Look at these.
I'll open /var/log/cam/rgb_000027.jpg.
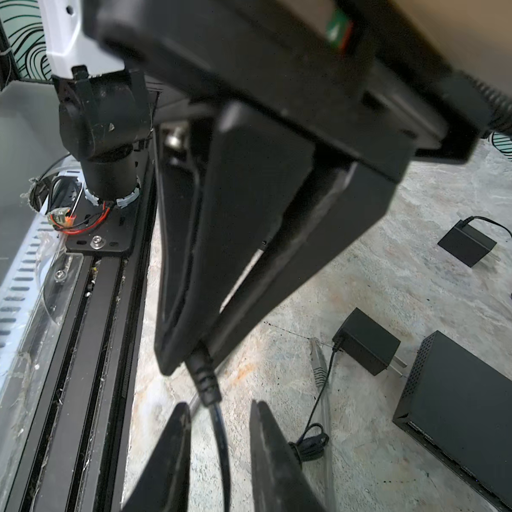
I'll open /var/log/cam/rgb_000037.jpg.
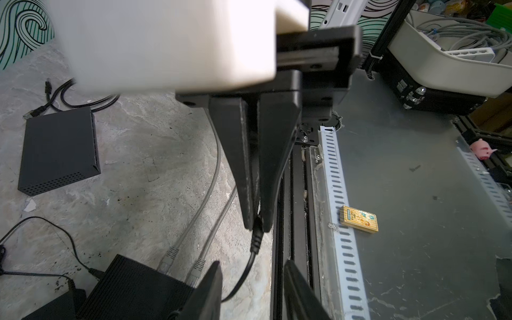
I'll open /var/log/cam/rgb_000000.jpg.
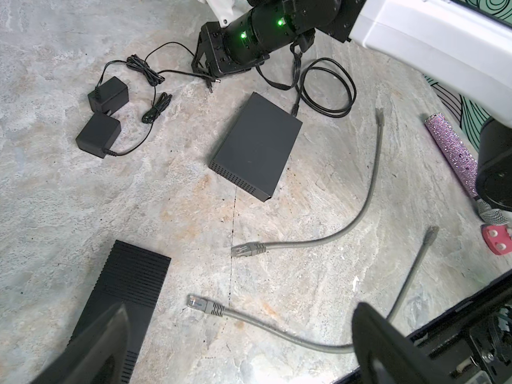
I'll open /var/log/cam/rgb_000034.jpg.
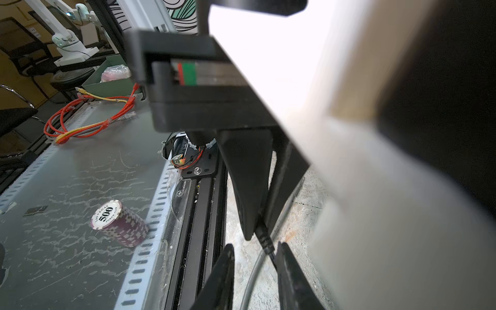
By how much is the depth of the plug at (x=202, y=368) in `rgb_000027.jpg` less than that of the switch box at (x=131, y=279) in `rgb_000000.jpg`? 19.7 cm.
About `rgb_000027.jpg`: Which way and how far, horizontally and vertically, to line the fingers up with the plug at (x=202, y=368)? 0.4 cm to the left, then 1.9 cm up.
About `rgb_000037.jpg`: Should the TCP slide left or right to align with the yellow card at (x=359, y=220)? Right.
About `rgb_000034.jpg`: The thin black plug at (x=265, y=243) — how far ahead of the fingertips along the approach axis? 0.7 cm.
